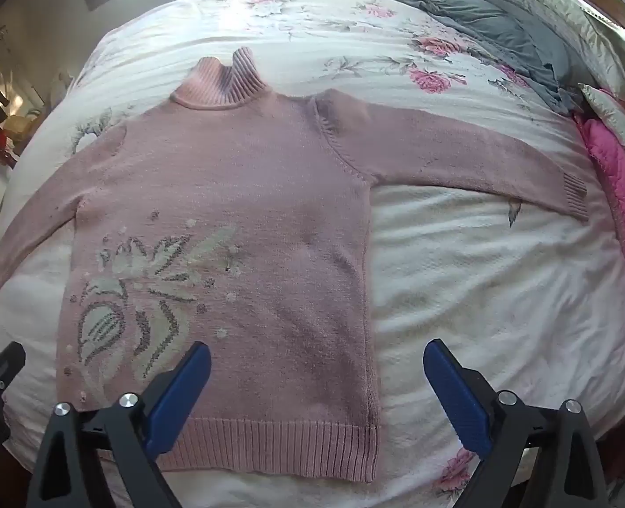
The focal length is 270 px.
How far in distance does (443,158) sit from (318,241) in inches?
8.90

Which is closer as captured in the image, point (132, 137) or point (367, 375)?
point (367, 375)

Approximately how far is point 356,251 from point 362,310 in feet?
0.23

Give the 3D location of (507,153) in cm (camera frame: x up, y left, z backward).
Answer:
(17.3, -32.7, -34.7)

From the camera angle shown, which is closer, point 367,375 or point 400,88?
point 367,375

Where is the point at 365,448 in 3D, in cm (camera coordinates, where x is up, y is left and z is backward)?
(-21.6, -5.8, -24.1)

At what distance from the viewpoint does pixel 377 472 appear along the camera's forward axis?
9.10 inches

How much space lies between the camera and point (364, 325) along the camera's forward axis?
0.940 feet

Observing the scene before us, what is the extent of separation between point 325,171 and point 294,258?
12.8 centimetres

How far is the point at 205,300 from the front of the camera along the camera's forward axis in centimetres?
29.5

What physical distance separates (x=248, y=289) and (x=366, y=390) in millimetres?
174

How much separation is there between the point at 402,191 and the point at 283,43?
45.8 cm

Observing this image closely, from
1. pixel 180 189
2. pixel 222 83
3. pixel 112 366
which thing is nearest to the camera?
pixel 112 366

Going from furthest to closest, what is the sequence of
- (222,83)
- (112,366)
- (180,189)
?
(222,83) > (180,189) > (112,366)

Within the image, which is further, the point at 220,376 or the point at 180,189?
the point at 180,189

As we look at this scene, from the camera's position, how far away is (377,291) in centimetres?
30.1

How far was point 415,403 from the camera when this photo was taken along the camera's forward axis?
25.7cm

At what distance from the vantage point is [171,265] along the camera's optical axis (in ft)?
0.98

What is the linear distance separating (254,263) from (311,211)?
96mm

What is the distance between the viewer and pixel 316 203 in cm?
34.1

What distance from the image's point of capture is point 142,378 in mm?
246

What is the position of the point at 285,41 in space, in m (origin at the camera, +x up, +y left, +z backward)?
(0.492, 0.065, -0.482)

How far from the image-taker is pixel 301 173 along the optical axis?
1.163ft
